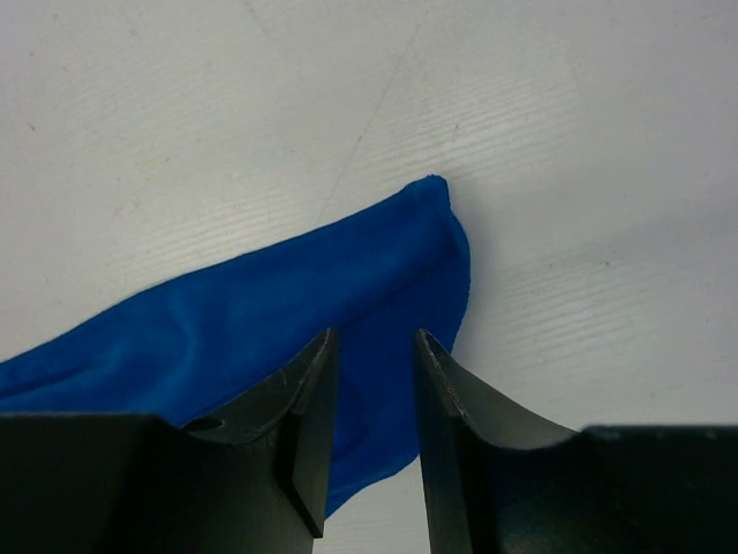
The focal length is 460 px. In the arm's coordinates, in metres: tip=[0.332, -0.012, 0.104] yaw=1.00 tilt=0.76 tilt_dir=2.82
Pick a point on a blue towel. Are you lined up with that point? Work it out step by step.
Blue towel: pixel (381, 274)
Spot straight below the gripper: (412, 296)
Gap right in the image: about -0.015 m
Gap up in the image: about 0.011 m
Image right, in the arm's axes = (cos(yaw), sin(yaw)) = (cos(1.00), sin(1.00)) = (0.540, 0.841)
Image up, in the arm's axes = (-sin(yaw), cos(yaw)) = (-0.841, 0.540)
Move = gap right * image right + gap up * image up = -0.015 * (0.540, 0.841) + 0.011 * (-0.841, 0.540) = (-0.017, -0.007) m
Goal = tip + move = (0.332, -0.012) + (-0.017, -0.007) = (0.315, -0.019) m
Distance to move = sqrt((-0.017)^2 + (-0.007)^2) = 0.018 m
Lined up (within 0.02 m)? 0.018 < 0.02, so yes
